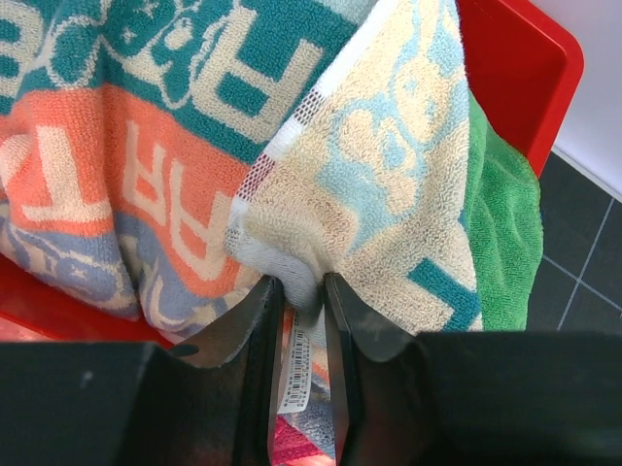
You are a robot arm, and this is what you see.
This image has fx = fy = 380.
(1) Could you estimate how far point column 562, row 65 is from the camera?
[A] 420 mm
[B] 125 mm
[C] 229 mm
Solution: C
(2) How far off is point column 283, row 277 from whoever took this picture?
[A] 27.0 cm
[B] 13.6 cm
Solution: B
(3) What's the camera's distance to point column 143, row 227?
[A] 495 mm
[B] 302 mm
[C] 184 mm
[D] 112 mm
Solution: C
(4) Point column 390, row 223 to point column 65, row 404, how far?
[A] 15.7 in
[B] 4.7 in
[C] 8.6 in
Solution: B
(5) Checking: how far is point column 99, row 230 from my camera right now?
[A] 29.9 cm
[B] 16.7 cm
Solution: B
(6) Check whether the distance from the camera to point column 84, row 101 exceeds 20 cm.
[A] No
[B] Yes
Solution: A
